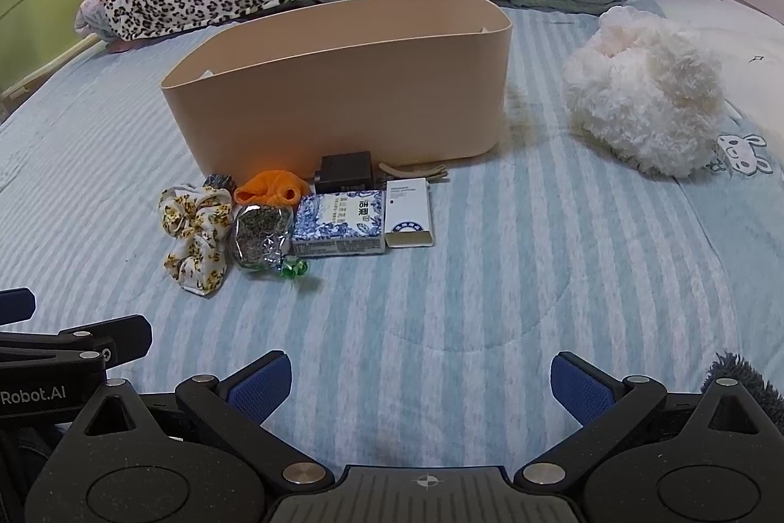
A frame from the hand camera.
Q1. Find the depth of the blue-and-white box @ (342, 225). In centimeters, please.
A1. 26.9

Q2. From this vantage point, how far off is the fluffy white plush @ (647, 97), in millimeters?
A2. 291

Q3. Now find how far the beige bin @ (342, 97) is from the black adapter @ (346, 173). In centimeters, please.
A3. 5.7

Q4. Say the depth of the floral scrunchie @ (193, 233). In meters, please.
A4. 0.259

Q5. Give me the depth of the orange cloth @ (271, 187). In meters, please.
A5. 0.299

